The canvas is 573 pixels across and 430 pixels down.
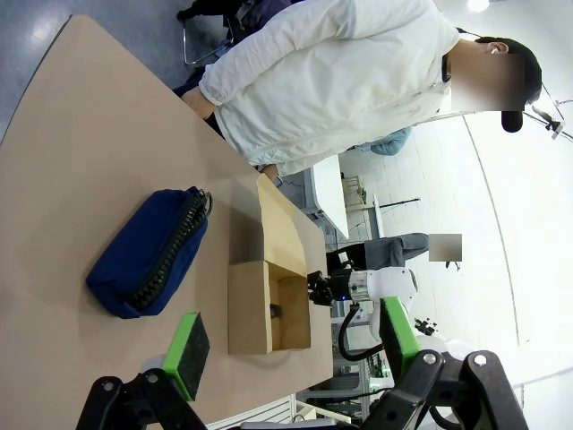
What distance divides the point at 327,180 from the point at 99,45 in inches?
50.24

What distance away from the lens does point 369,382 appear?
2.373 m

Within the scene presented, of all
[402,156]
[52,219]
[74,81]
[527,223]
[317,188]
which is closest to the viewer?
[52,219]

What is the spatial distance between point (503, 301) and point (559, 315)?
89.8 cm

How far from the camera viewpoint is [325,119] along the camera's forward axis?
0.761m

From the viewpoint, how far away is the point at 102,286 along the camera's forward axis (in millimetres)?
330

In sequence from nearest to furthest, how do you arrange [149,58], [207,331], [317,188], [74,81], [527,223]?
[74,81], [207,331], [317,188], [149,58], [527,223]

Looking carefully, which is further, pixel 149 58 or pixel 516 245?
pixel 516 245

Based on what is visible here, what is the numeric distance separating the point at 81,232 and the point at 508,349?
15.174 ft

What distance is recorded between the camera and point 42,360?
0.837 ft

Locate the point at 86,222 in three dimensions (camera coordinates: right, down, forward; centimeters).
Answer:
(-25.4, 0.4, 35.5)

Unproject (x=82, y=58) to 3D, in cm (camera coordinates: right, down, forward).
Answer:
(-29.5, -23.2, 36.1)

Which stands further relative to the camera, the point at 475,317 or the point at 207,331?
the point at 475,317

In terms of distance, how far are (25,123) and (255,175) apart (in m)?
0.599

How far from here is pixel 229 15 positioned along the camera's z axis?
77.75 inches

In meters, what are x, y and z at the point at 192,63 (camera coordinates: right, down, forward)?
(-0.642, -1.061, 1.964)

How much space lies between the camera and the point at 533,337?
10.456 ft

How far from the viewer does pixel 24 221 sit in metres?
0.271

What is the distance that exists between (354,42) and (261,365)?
75.6 centimetres

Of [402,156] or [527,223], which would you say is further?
[402,156]

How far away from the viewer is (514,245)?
3666 millimetres

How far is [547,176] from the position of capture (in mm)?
3640

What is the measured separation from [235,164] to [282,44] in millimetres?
295
